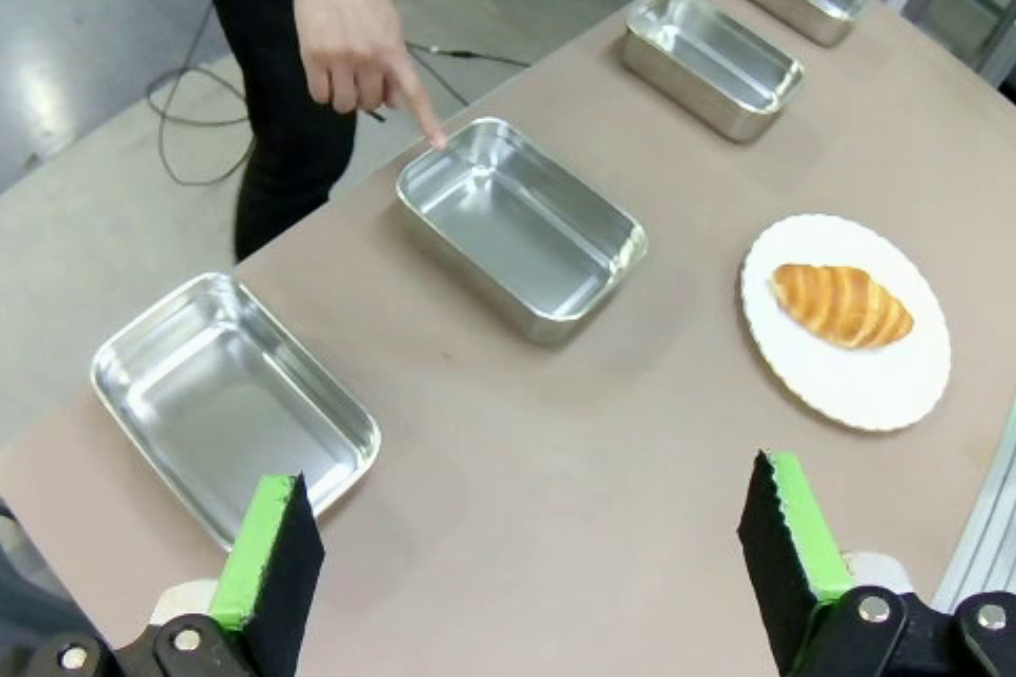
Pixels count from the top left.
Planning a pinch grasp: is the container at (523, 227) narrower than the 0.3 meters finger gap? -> yes
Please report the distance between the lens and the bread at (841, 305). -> about 60.7 centimeters
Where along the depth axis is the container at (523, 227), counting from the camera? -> about 64.2 centimeters
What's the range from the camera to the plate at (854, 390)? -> about 59.4 centimeters
